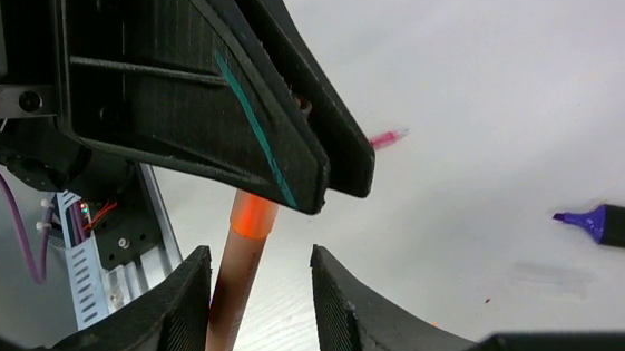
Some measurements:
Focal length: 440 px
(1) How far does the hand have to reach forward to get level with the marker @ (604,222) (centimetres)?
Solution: That'd be 8.3 cm.
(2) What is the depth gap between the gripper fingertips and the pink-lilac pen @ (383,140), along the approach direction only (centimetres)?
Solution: Around 19.7 cm forward.
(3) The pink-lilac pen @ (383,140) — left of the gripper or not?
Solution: no
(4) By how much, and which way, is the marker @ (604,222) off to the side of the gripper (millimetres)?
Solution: Approximately 216 mm right.
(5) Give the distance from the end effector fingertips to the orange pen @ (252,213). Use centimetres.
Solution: The gap is 4.0 cm.
